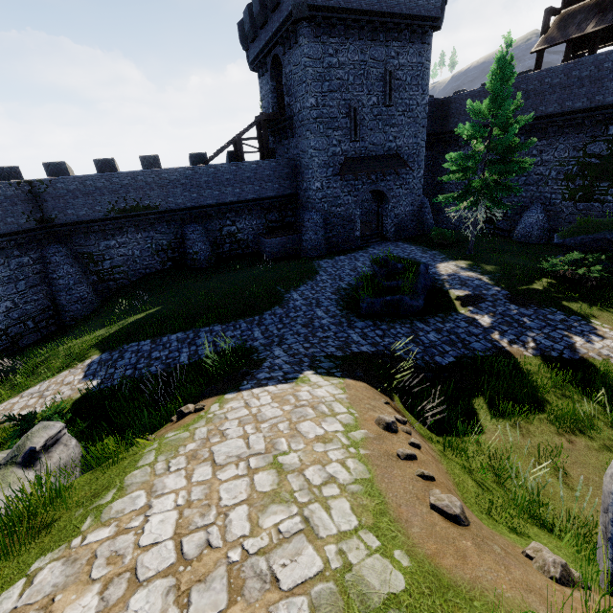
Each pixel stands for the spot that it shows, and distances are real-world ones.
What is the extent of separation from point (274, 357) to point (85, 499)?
18.8 ft

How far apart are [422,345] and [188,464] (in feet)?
27.9

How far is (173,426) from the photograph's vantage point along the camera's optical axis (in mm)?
5043

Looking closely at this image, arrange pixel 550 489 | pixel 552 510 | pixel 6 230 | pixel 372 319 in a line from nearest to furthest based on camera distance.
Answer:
1. pixel 552 510
2. pixel 550 489
3. pixel 372 319
4. pixel 6 230

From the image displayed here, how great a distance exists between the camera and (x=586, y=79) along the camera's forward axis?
17344mm

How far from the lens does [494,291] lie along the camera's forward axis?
13.8 meters

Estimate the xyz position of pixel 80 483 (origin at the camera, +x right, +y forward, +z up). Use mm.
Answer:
(-2807, 3814, -2199)

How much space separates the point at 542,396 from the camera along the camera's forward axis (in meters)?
7.95

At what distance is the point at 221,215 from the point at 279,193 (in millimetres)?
4677

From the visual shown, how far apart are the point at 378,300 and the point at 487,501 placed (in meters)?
8.42

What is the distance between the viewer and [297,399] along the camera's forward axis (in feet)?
17.4

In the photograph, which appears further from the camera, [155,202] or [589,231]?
[155,202]

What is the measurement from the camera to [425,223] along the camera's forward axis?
25984 mm

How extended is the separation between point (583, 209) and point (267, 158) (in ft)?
70.4

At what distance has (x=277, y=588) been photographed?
2.10 m

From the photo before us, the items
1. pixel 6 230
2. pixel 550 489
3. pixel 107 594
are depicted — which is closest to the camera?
pixel 107 594

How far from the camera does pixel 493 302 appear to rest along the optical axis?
42.4 feet

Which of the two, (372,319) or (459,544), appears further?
(372,319)

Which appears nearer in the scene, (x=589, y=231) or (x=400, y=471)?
(x=400, y=471)

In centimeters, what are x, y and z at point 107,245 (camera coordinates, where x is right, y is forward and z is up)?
(-1340, 2067, 410)

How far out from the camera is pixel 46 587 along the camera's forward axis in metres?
2.25

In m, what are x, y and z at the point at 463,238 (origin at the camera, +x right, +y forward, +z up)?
(11.53, 22.56, 5.04)

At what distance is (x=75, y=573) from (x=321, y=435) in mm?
2665
